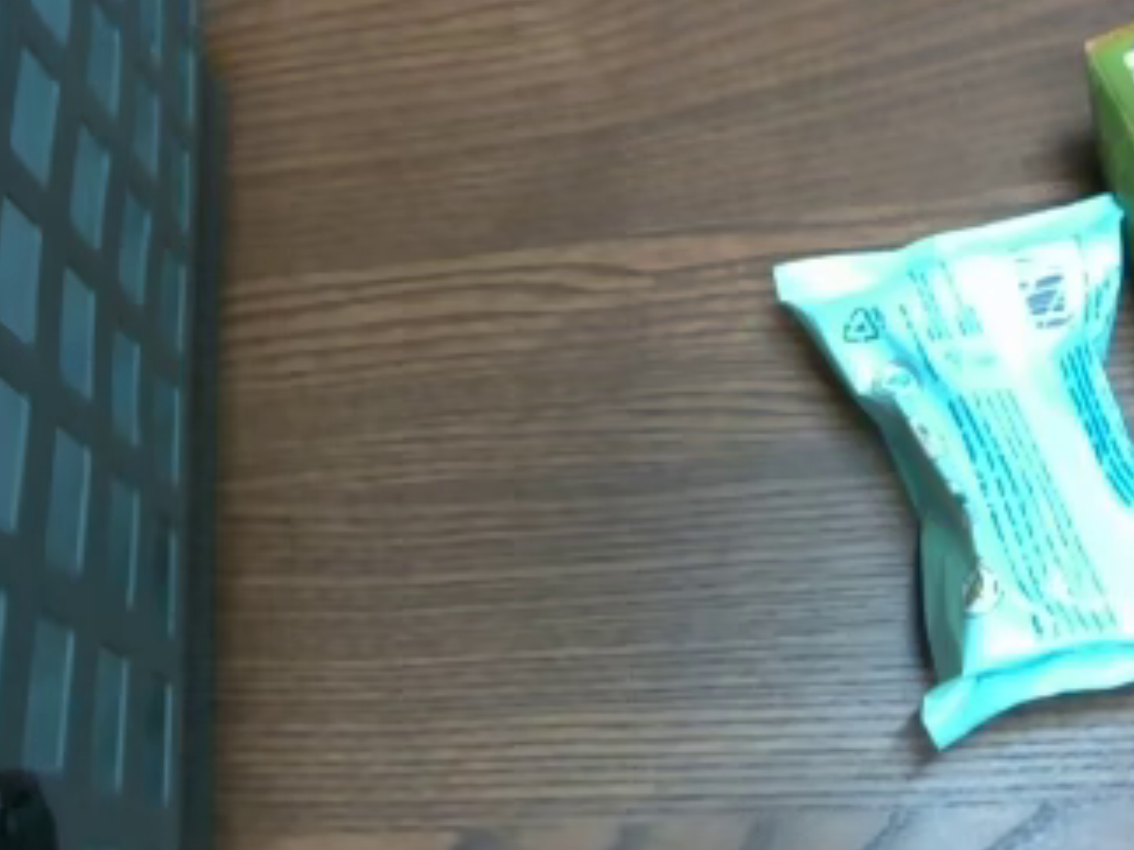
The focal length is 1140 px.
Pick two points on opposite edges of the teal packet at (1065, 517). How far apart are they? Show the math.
Physical span ≈ 11.5 cm
Opposite edges: (967, 228), (1121, 682)
Span in the image = √((1121 − 967)² + (682 − 228)²) = 479 px
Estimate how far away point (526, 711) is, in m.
0.283
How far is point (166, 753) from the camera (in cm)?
24.5
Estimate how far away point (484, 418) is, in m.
0.317
